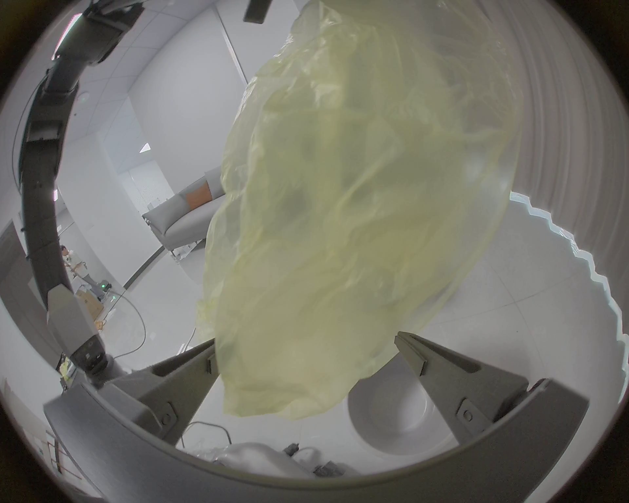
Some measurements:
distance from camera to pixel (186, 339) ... 78.9 cm
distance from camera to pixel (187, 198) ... 207.2 cm
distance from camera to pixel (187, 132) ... 167.0 cm
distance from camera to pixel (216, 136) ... 168.4 cm
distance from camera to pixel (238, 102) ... 142.7 cm
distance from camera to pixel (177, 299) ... 118.4 cm
